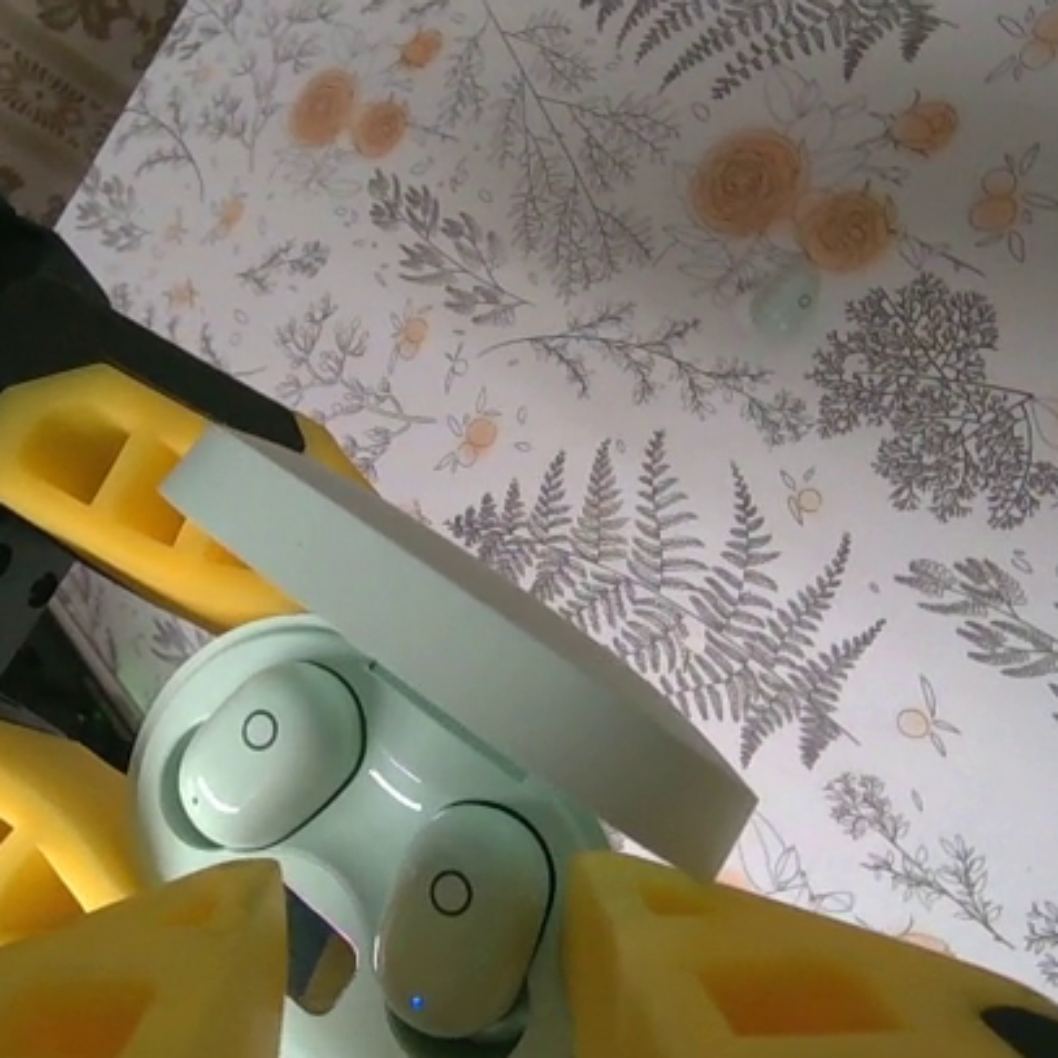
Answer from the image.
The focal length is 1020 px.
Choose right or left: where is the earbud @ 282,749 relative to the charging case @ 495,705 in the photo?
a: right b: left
b
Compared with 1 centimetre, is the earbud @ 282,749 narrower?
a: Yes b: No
b
